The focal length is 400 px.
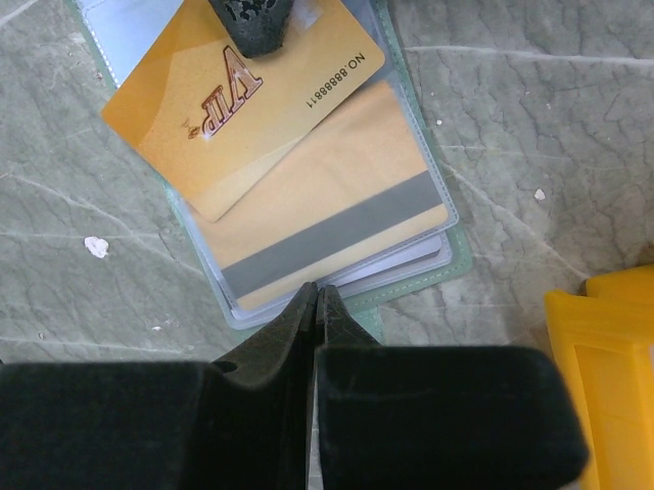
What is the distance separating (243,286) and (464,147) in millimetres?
99

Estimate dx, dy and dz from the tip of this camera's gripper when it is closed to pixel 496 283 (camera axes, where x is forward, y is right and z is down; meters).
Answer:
(0.015, 0.069, 0.000)

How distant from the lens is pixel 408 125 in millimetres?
138

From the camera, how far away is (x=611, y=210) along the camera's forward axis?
0.505 ft

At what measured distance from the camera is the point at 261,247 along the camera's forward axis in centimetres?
14.9

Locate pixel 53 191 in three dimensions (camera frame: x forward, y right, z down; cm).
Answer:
(16.4, -11.6, -2.1)

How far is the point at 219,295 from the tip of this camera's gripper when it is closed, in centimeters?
4.4

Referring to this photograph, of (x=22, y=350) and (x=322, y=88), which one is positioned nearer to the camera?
(x=322, y=88)

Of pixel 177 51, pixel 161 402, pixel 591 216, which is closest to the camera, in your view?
pixel 161 402

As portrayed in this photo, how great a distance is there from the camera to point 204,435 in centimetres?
3.3

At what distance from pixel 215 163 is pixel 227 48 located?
38mm

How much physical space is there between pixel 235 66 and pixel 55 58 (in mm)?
77

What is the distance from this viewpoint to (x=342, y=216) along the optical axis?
144 millimetres

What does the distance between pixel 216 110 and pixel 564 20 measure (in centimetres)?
12.4

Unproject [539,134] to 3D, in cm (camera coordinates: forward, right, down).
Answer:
(14.8, 7.6, -4.0)

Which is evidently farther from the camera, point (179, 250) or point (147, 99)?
point (179, 250)

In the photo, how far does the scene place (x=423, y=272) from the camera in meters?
0.153

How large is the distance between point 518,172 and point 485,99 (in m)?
0.030

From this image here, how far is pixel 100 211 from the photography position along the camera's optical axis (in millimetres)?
165

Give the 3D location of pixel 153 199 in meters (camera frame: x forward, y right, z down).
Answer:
(0.163, -0.074, -0.017)

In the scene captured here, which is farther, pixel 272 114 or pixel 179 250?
pixel 179 250

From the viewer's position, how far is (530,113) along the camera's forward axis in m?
0.146

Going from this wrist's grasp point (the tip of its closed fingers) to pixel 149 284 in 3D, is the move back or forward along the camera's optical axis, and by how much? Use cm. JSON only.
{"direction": "forward", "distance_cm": 2.3}

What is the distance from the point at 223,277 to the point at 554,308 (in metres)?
0.119

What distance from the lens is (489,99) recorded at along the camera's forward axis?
0.479 ft

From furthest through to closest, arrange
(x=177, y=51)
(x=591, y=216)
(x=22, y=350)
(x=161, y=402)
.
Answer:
(x=22, y=350) > (x=591, y=216) > (x=177, y=51) > (x=161, y=402)

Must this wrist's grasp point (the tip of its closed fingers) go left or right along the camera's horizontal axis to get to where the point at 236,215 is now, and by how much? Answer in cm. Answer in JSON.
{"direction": "left", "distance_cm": 3.3}
